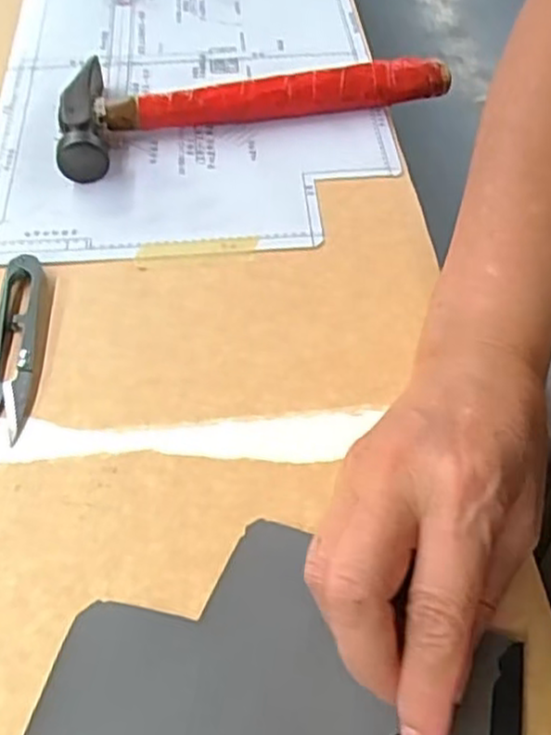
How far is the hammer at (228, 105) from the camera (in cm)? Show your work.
Edge pixels: (57, 160), (445, 63)
Physical size parallel to the image plane ≈ 25.7 cm
Size in pixels = sqrt((445 - 57)^2 + (160 - 63)^2) = 400 px
Focal length ≈ 730 px
Distance from the camera = focal length * physical size / size in pixels = 730 * 25.7 / 400 = 46.9 cm
